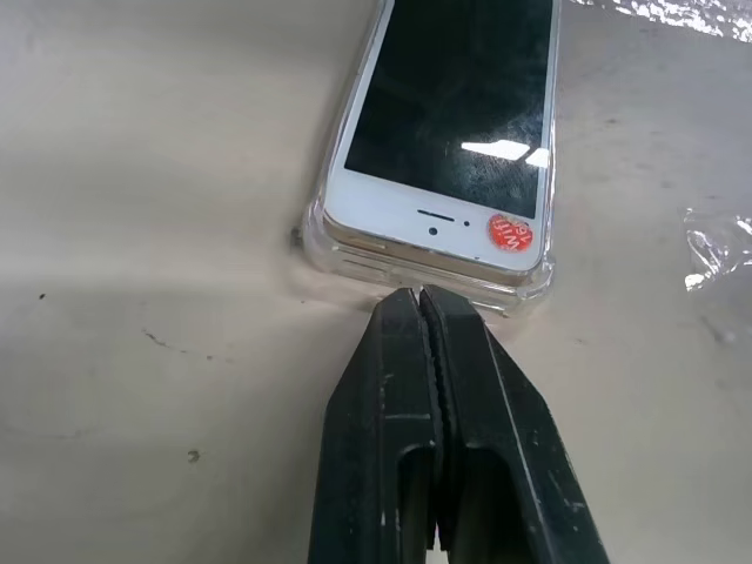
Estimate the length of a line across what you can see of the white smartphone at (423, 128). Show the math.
Actual size ≈ 6.0 cm
Edge pixels: (342, 123), (551, 138)
Apparent size = √((551 − 342)² + (138 − 123)²) = 210 px
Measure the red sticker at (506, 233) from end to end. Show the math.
Actual size ≈ 1.1 cm
Edge pixels: (489, 228), (532, 241)
Apparent size = √((532 − 489)² + (241 − 228)²) = 45 px
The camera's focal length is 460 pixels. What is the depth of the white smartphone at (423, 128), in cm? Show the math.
Depth = focal length × actual size ÷ apparent size = 460 × 6.0 ÷ 210 = 13.1 cm
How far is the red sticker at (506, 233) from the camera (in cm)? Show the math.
Depth = focal length × actual size ÷ apparent size = 460 × 1.1 ÷ 45 = 11.2 cm
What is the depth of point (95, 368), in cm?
9.3
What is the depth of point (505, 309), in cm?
11.1
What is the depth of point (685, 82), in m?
0.161
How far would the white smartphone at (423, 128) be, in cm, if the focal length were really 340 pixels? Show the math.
Depth = focal length × actual size ÷ apparent size = 340 × 6.0 ÷ 210 = 9.7 cm
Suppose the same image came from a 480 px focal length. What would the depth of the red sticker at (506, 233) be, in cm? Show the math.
Depth = focal length × actual size ÷ apparent size = 480 × 1.1 ÷ 45 = 11.7 cm
